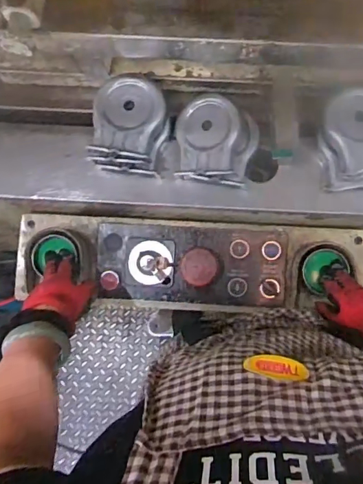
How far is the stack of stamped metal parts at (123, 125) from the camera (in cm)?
66.8
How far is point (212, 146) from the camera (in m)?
0.63
